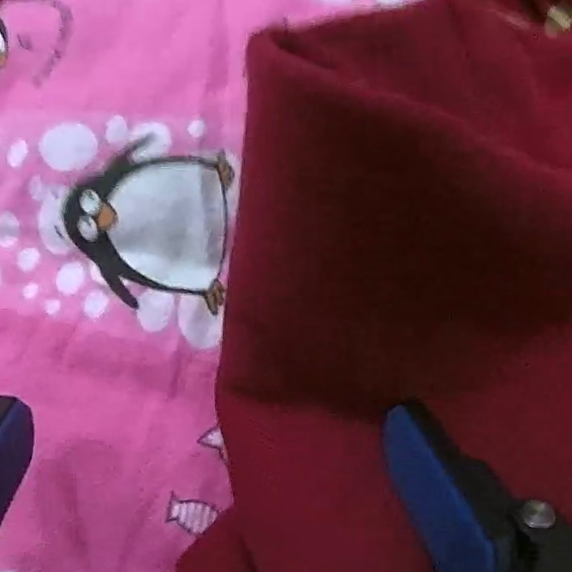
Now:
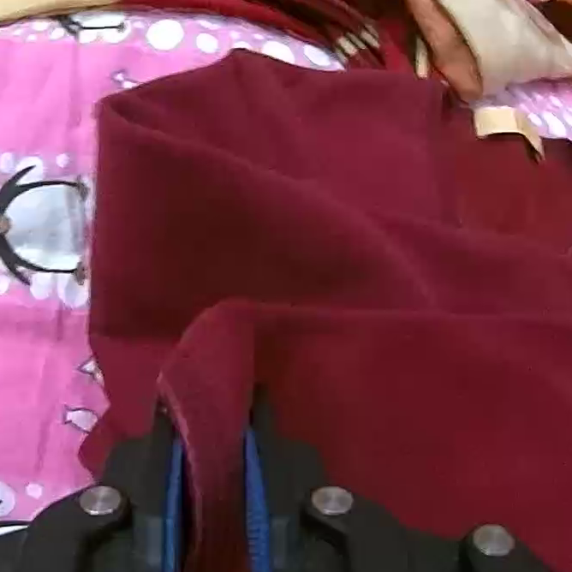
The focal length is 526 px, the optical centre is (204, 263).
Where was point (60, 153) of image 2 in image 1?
[193, 120]
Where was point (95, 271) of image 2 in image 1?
[240, 295]
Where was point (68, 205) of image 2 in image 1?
[204, 196]
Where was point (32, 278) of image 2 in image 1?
[141, 298]
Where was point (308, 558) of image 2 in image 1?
on the gripper
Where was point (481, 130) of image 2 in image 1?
out of view
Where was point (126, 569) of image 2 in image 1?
on the gripper
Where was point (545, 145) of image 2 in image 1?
out of view
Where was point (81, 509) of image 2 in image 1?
on the gripper
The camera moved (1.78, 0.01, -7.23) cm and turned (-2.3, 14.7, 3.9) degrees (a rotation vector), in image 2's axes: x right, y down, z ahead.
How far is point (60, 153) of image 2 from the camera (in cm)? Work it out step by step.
Same point in image 1: (193, 120)
Lens distortion: too large to triangulate
Estimated depth ≈ 21.7 cm
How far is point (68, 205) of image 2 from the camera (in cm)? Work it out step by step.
Same point in image 1: (204, 196)
Lens distortion: small
With the camera's turn undone = (204, 196) rotated by (2.3, -14.7, -3.9) degrees = (60, 176)
Parallax in y = 176 - 205 = -29 px
Pixels from centre = 176 - 263 = -87 px
Depth = (focal length * move down - pixels from centre * move ahead) / parallax = (526 * 0.01 - (-87) * (-7.23)) / (-29) = (5.26 - 629.01) / (-29) = -623.75 / (-29) = 21.5 cm
